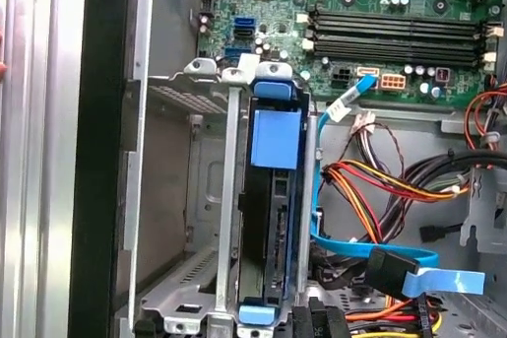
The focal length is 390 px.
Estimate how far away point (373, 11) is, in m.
0.314
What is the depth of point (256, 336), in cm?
18.4
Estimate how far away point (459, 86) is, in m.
0.315
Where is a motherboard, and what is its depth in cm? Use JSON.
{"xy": [344, 7], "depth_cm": 31.5}
